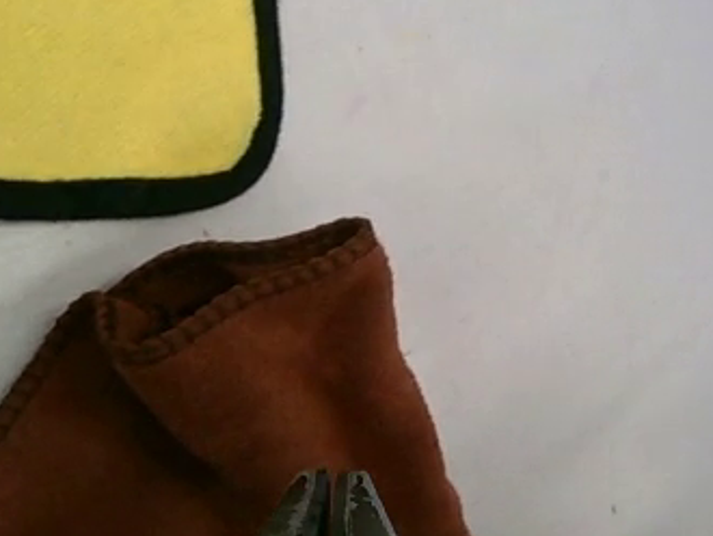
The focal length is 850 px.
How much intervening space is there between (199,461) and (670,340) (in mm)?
273

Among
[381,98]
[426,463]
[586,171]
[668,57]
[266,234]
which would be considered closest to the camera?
[426,463]

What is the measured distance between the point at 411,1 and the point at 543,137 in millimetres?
83

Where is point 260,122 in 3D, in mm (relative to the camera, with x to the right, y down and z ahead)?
(-28, -42, 250)

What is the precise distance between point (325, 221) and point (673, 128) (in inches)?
9.34

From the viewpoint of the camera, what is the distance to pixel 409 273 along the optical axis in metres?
0.289

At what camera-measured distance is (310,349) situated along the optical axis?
8.33 inches

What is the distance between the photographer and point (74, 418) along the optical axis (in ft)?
0.655

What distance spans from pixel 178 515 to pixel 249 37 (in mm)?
136

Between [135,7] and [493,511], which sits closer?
[135,7]

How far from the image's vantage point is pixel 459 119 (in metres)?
0.315

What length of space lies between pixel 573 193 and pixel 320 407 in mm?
188

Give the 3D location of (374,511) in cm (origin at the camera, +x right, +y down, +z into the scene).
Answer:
(0.3, 3.4, 11.7)

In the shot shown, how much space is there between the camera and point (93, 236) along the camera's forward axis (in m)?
0.216

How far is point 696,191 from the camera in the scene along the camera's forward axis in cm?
43.6

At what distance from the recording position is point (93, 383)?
203 mm

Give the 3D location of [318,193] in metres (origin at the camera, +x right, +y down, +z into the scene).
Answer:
(-0.012, -0.023, 0.267)

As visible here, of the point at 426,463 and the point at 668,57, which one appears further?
the point at 668,57

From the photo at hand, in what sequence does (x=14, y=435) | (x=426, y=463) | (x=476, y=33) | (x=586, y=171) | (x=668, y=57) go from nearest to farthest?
(x=14, y=435) < (x=426, y=463) < (x=476, y=33) < (x=586, y=171) < (x=668, y=57)

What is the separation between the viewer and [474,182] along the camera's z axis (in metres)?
0.318

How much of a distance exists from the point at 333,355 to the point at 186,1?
10.7 centimetres

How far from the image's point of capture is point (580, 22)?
0.377 m

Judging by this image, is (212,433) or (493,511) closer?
(212,433)
